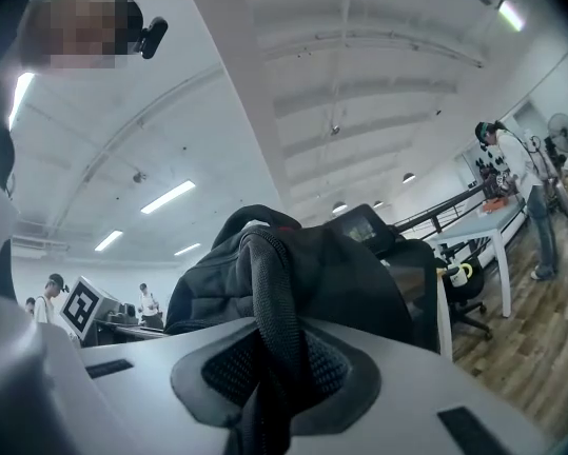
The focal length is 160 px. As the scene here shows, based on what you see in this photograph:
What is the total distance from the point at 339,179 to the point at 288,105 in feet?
13.46

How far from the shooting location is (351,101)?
2.75m

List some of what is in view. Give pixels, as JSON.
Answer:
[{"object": "backpack", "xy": [341, 275]}]

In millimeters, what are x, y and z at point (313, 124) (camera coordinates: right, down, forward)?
(655, -2271, 3194)

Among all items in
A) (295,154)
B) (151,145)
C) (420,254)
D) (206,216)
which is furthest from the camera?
(206,216)

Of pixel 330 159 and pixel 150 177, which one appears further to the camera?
pixel 330 159

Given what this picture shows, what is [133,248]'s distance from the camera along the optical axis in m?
4.58

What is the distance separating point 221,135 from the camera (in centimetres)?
266.9

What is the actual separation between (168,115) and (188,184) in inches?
45.33

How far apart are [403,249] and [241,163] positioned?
12.615ft

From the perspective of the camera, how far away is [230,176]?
12.872 feet

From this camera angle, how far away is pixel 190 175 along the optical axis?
10.686 ft

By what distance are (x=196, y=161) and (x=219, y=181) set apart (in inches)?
39.03

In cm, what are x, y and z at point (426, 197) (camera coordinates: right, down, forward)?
(585.9, -132.0, 532.6)

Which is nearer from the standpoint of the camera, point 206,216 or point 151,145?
point 151,145

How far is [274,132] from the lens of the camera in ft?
4.21

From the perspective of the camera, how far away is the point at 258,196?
18.006 ft

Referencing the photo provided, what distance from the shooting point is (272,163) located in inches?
68.20
